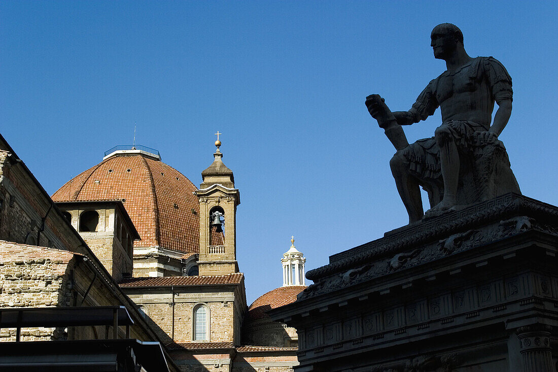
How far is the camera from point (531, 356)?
8375mm

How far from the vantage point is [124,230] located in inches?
2146

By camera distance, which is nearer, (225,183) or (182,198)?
(225,183)

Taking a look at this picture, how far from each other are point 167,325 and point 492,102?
4049 cm

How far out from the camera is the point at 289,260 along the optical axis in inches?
2906

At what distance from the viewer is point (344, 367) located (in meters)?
10.6

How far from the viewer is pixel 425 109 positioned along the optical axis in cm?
1198

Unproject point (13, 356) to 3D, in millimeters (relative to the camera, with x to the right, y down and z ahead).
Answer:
(-4242, 2722, 12656)

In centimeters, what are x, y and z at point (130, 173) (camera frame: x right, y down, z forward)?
(-1379, -118, 7362)

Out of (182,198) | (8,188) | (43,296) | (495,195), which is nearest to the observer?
(495,195)

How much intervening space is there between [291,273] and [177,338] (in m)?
26.0

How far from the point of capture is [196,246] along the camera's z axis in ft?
228

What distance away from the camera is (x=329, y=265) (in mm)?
11430

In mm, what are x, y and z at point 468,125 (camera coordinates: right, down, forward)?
(2607, -835, 10875)

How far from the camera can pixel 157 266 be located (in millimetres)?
64688

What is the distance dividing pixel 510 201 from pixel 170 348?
40.3 metres

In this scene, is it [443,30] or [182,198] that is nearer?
[443,30]

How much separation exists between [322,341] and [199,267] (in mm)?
43168

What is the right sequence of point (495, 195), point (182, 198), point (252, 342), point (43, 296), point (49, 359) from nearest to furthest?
point (495, 195)
point (49, 359)
point (43, 296)
point (252, 342)
point (182, 198)

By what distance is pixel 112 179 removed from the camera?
238 ft

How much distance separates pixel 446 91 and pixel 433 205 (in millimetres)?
1666

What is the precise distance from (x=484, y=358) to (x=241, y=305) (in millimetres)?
47807

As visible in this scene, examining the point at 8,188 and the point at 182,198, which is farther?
the point at 182,198
